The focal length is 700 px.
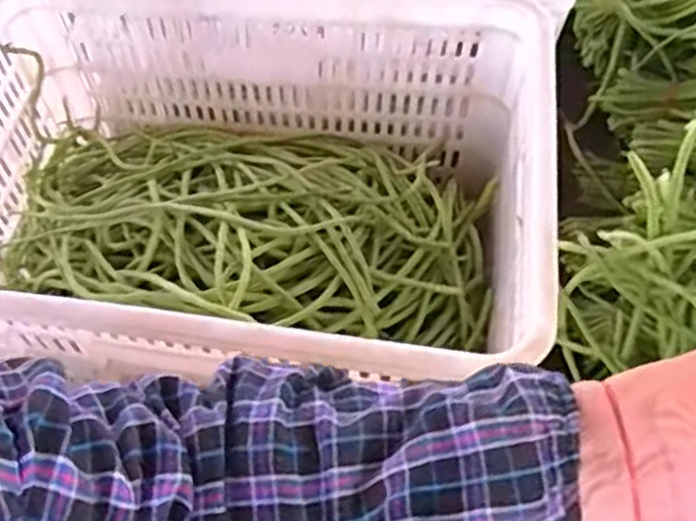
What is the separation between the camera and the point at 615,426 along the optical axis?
0.285 meters

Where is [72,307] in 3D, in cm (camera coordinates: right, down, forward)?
(-21.6, 3.7, 52.6)

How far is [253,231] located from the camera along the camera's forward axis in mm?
726

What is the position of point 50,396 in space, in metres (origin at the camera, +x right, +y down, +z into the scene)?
(-0.105, 0.048, 0.236)

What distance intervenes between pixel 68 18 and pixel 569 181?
0.631m

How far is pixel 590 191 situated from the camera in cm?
87.8

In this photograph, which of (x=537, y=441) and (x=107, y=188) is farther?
(x=107, y=188)

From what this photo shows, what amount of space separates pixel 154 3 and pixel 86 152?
23.5 cm

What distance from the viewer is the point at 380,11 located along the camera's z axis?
0.755 m

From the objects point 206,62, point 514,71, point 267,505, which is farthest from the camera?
point 206,62

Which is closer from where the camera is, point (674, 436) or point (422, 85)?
point (674, 436)

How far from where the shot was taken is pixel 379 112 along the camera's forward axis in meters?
0.876

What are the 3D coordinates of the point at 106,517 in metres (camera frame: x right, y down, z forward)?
(-0.086, 0.091, 0.242)

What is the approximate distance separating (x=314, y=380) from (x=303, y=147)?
1.960 ft

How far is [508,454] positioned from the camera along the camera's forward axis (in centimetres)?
27.0

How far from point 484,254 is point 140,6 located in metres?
0.480

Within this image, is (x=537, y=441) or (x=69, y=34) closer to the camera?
(x=537, y=441)

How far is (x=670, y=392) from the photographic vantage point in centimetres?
28.0

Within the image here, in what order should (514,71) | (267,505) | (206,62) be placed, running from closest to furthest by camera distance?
(267,505)
(514,71)
(206,62)

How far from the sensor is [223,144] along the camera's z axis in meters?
0.821

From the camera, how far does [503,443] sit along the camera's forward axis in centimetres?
27.2

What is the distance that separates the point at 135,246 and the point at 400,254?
0.968ft

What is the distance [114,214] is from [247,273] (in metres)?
0.195
